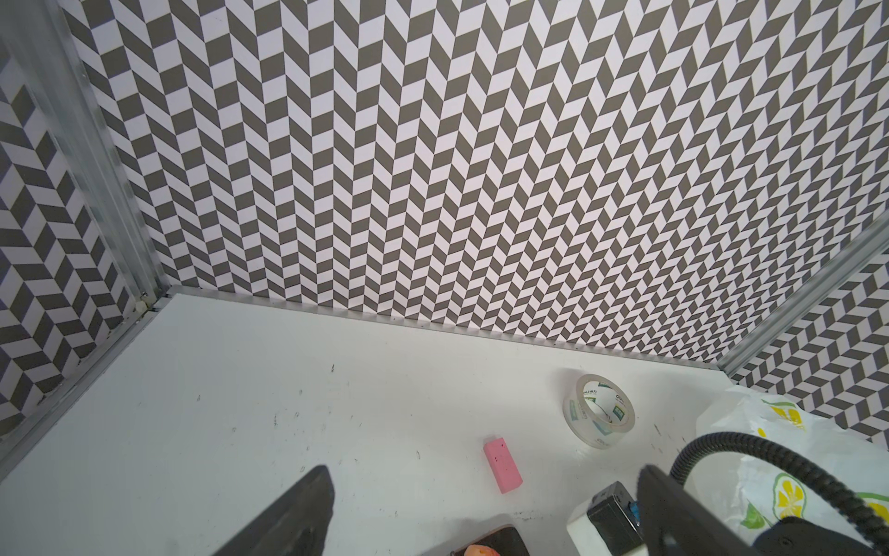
<question>I need to line up with the small pink block at 498,454. How far sideways? (Unit: mm) No need to be exact. Leave out the unit. Count right as positive.</question>
<answer>+38</answer>
<question>I need to line up with the bag at 751,495. How far sideways? (Unit: mm) No need to be exact. Leave out the unit. Count right as positive.</question>
<answer>+304</answer>
<question>What's the approach distance from the fingertips to the small pink block at 498,454? (Unit: mm) No need to be exact. Leave out the unit.</question>
<answer>222</answer>
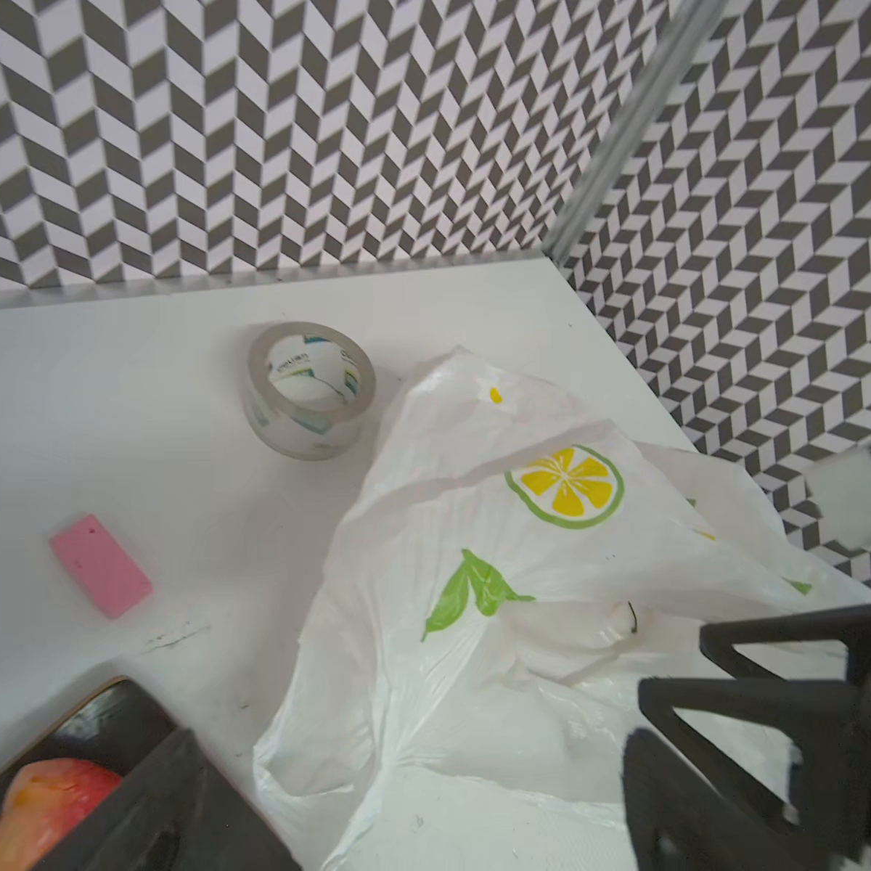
<question>I need to line up with the red fruit at 56,790. How far sideways? (Unit: mm) No need to be exact. Leave out the unit. Positive means right.</question>
<answer>-154</answer>
<question>I need to line up with the pink eraser block at 96,560. How far sideways? (Unit: mm) No need to be exact. Leave out the unit. Count right as positive.</question>
<answer>-190</answer>
<question>What's the approach distance from the fingertips to the grey tape roll at 308,388? (Unit: mm) No need to be exact. Leave out the unit.</question>
<answer>369</answer>
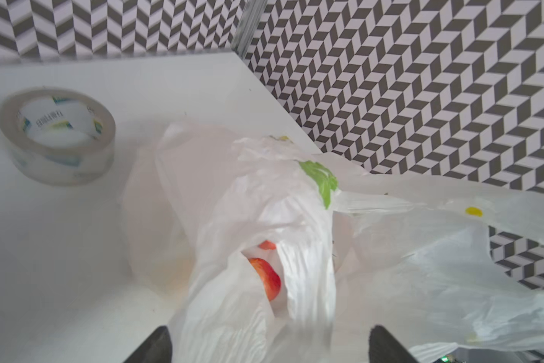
<question>I need to line up with the tape roll at 57,126. How far sideways? (Unit: mm) No need to be exact. Leave out the unit. Use signs: + is right.</question>
<answer>-260</answer>
<question>What's the approach distance from the fingertips to the tape roll at 57,126? (Unit: mm) No need to be exact. Leave out the unit.</question>
<answer>268</answer>
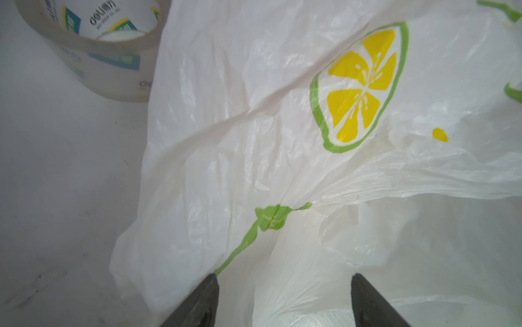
<question>I need to line up with the white plastic bag at 330,106. How far sideways? (Unit: mm) No need to be exact. Leave out the unit. Use signs: + is right.</question>
<answer>+28</answer>
<question>What's the approach distance from the fingertips to the white plastic bag at 330,106? (Unit: mm) No need to be exact. Leave out the unit.</question>
<answer>33</answer>
